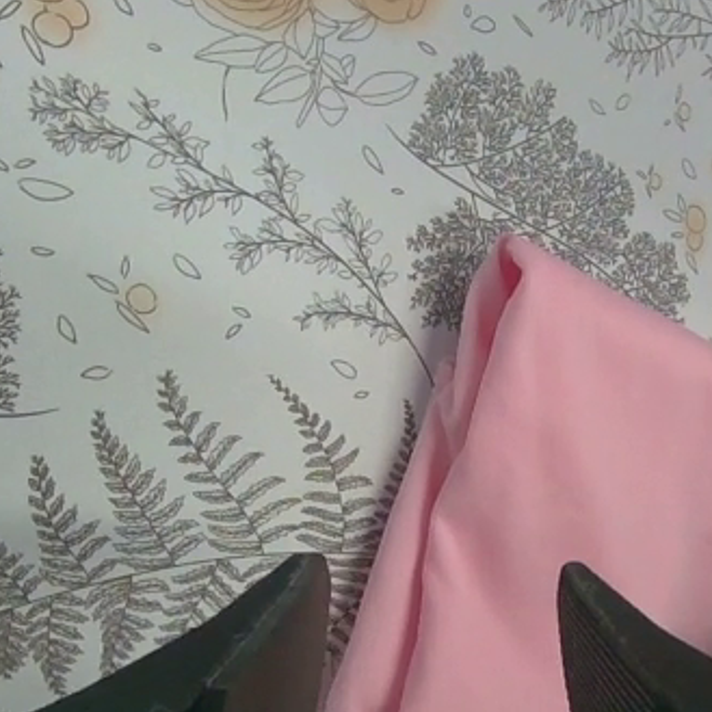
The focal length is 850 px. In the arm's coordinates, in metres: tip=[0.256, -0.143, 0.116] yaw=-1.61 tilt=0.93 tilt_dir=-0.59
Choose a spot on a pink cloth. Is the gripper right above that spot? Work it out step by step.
Pink cloth: pixel (594, 436)
Spot straight below the gripper: (230, 504)
Offset right in the image ≈ 0.108 m
Offset up in the image ≈ 0.015 m
Image right, in the arm's axes = (cos(yaw), sin(yaw)) = (cos(-1.61), sin(-1.61)) = (-0.039, -0.999)
Image up, in the arm's axes = (-sin(yaw), cos(yaw)) = (0.999, -0.039)
Move = offset right × image right + offset up × image up = 0.108 × (-0.039, -0.999) + 0.015 × (0.999, -0.039) = (0.011, -0.108) m
New position = tip + move = (0.256, -0.143) + (0.011, -0.108) = (0.267, -0.251) m
Distance to move = √(0.011² + (-0.108)²) = 0.109 m
Lined up (within 0.02 m)? 0.109 ≥ 0.02, so no
